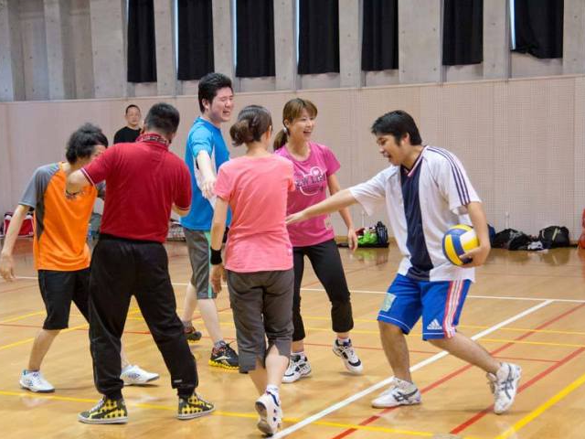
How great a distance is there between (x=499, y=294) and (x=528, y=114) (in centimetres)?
564

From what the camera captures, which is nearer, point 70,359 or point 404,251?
point 404,251

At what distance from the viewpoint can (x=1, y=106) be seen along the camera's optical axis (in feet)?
59.9

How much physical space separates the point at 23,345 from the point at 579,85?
9812mm

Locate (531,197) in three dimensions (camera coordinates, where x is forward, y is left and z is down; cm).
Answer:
(1442, -380, -36)

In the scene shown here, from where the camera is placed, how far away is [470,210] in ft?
15.8

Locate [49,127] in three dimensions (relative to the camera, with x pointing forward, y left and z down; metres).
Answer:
(17.95, 4.89, -1.85)

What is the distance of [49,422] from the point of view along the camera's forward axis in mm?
5249

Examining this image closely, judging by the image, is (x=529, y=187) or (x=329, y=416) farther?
(x=529, y=187)

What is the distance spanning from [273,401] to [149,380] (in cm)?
163

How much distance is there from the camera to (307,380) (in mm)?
6066

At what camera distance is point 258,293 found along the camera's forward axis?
16.0 feet

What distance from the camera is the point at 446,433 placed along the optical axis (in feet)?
15.7

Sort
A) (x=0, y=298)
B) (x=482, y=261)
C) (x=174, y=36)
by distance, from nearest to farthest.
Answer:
(x=482, y=261), (x=0, y=298), (x=174, y=36)

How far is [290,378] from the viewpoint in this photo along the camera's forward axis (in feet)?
19.7

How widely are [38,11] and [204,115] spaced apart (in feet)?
44.8

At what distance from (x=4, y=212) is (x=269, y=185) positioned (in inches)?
584

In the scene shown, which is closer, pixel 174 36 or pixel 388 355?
pixel 388 355

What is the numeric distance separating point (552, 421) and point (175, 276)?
7186mm

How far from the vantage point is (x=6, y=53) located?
1852 centimetres

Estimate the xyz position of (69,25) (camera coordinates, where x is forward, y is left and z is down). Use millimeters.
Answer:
(18354, 4600, -3999)

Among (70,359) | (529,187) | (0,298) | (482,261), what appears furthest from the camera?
(529,187)

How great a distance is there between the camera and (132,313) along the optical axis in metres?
8.99
